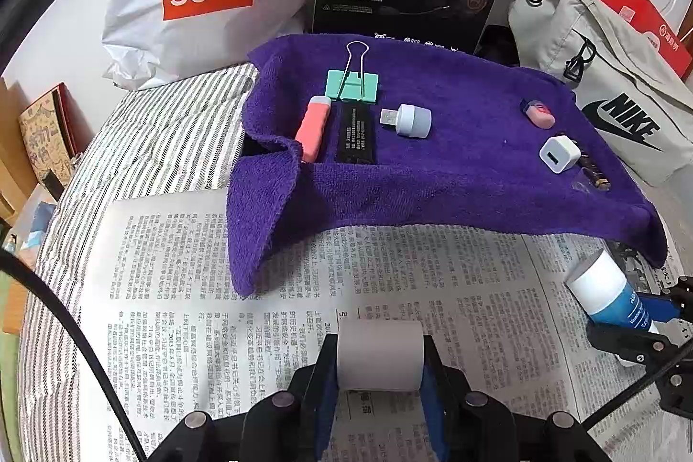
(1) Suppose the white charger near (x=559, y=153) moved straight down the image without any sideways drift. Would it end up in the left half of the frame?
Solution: no
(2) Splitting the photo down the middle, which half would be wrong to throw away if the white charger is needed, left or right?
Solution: right
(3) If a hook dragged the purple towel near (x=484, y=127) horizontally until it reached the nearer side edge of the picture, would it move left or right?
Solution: right
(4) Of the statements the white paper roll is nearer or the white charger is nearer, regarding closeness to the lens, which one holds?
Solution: the white paper roll is nearer
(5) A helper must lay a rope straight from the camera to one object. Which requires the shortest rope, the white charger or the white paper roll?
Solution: the white paper roll
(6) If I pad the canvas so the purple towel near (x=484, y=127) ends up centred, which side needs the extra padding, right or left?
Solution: right
